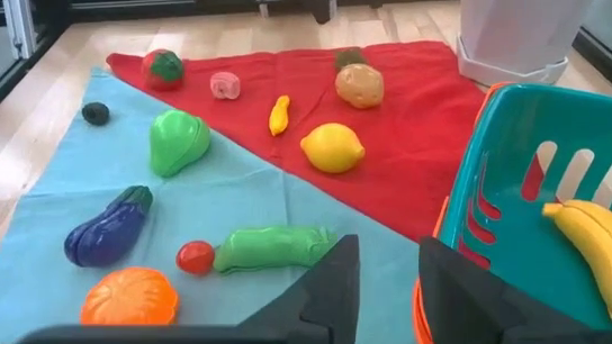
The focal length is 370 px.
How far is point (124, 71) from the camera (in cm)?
44.3
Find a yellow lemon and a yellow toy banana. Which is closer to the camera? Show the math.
Yellow lemon: at (331, 146), depth ≈ 31.5 cm
Yellow toy banana: at (279, 112), depth ≈ 37.8 cm
Comparison: 31.5 < 37.8
Closer to the camera: yellow lemon
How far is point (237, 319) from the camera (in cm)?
24.1
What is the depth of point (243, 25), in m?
0.552
